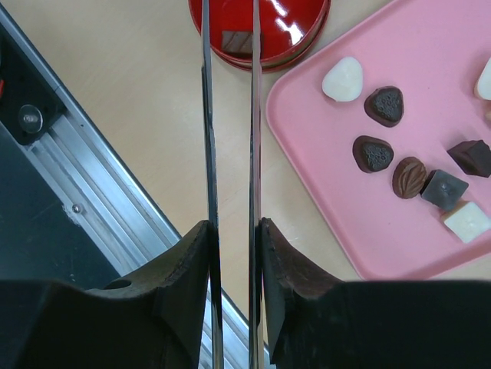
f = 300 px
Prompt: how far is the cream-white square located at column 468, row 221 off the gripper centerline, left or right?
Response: Right: 18.3 cm

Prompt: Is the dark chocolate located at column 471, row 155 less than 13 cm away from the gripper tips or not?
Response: No

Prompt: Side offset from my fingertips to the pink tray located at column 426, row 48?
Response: Right: 14.9 cm

